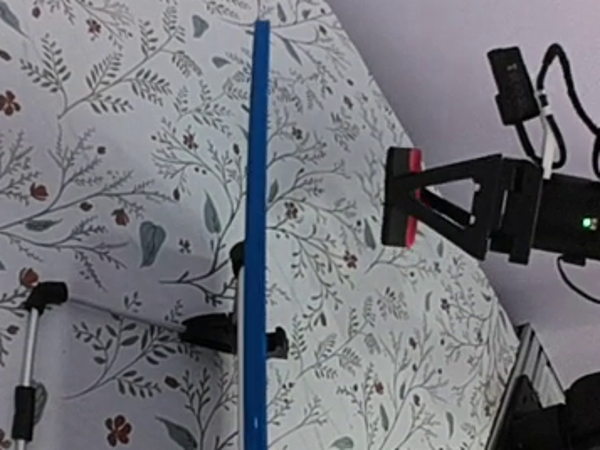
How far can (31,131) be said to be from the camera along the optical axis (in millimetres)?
316

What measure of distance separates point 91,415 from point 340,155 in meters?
0.370

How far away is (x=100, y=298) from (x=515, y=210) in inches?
9.96

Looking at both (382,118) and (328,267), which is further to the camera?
(382,118)

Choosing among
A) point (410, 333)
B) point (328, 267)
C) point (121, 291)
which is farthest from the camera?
point (410, 333)

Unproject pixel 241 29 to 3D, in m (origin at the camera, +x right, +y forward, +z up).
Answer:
(-0.058, 0.529, 0.188)

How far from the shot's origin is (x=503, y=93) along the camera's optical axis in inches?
13.99

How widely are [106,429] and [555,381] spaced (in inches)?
27.79

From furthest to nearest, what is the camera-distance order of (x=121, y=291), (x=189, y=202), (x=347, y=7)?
(x=347, y=7), (x=189, y=202), (x=121, y=291)

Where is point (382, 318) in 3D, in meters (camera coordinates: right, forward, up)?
(0.074, 0.506, -0.084)

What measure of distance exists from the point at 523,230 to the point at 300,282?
7.07 inches

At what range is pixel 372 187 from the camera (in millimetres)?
590

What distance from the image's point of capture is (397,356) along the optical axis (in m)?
0.501

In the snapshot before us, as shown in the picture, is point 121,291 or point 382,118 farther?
point 382,118

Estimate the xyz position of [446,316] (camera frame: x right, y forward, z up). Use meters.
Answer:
(0.158, 0.599, -0.098)

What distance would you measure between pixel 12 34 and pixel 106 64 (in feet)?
0.242

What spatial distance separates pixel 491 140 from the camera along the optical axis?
0.713 m

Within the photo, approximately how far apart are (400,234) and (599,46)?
1.433 feet

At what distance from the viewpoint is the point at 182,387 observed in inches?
12.81

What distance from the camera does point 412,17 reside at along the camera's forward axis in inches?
28.00

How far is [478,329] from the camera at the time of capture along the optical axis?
64.6 centimetres

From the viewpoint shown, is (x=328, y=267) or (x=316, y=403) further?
(x=328, y=267)

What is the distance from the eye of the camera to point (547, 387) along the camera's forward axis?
0.747 meters
